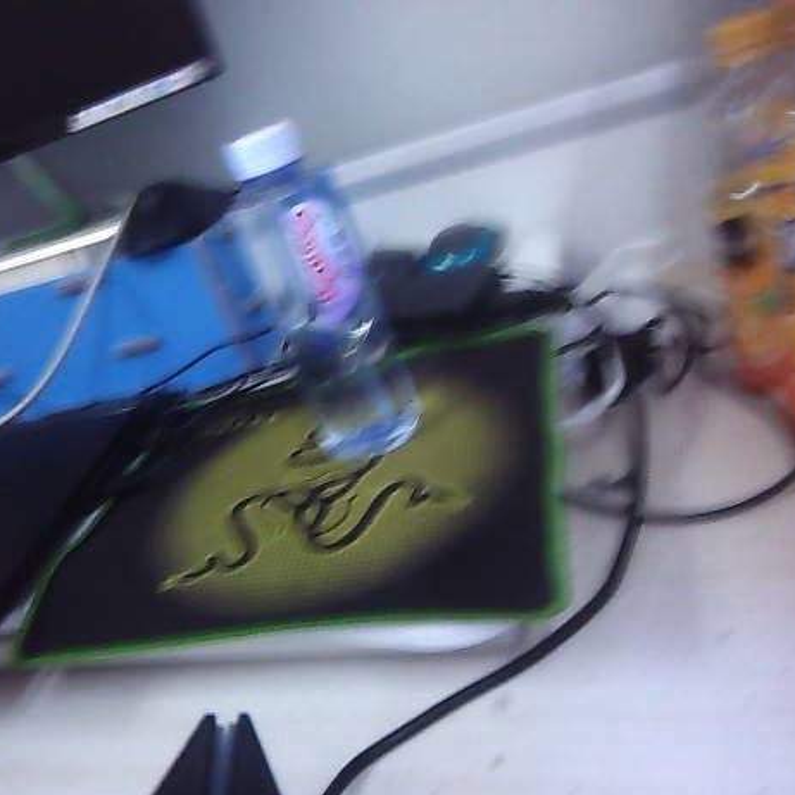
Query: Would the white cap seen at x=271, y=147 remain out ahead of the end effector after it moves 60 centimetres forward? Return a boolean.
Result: False
